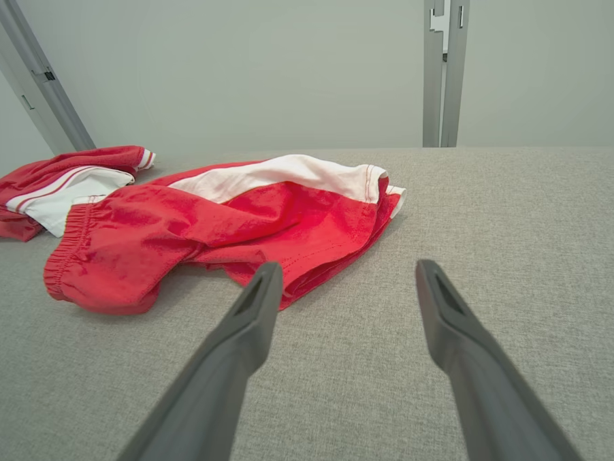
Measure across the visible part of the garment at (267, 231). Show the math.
Real span ≈ 27.4 cm
Edges: (62, 239), (384, 228)
Apparent span = √((384 - 62)² + (239 - 228)²) = 322 px
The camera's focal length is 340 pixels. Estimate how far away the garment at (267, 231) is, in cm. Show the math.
Depth = focal length · real span / apparent span = 340 · 27.4 / 322 = 28.9 cm
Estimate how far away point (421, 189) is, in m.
0.358
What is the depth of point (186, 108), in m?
0.857
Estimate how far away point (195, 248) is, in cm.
27.6
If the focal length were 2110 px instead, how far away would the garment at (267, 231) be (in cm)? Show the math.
Depth = focal length · real span / apparent span = 2110 · 27.4 / 322 = 179.5 cm
